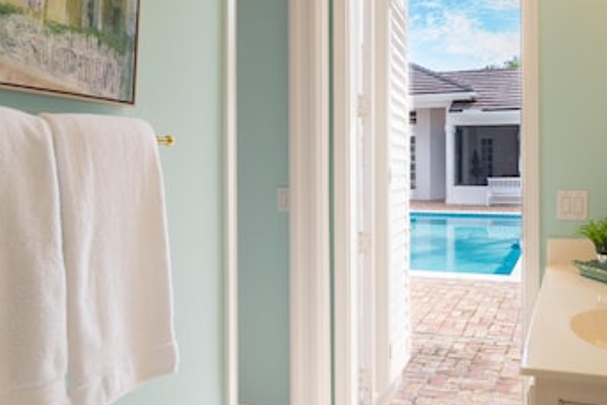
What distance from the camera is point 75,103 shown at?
4.06 ft

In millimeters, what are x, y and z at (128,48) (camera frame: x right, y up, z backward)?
(-383, 338, -1323)

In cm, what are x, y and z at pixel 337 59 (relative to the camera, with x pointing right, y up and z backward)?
(14, 60, -249)

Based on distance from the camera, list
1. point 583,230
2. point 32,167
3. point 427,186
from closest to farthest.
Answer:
point 32,167, point 583,230, point 427,186

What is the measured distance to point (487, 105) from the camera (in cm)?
1085

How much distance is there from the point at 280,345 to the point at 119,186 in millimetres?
1749

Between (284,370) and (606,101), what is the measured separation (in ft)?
5.65

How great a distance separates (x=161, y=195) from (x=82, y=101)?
0.81ft

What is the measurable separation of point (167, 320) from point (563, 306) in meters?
1.06

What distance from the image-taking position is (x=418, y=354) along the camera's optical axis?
155 inches

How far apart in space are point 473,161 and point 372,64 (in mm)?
9493

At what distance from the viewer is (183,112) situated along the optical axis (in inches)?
62.8

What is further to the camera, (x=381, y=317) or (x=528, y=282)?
(x=381, y=317)

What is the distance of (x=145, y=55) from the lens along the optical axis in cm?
144

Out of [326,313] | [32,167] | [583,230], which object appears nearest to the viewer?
[32,167]

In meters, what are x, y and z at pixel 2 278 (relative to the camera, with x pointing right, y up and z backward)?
(-0.44, -0.11, -0.93)

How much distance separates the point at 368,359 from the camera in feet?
9.12

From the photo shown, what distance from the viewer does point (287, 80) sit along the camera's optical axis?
2580mm

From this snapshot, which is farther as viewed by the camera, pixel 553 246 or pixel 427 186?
pixel 427 186

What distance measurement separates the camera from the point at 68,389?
1.07 metres

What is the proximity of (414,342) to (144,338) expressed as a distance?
126 inches

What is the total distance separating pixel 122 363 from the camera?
1.17 metres

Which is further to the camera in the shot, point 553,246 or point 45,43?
point 553,246
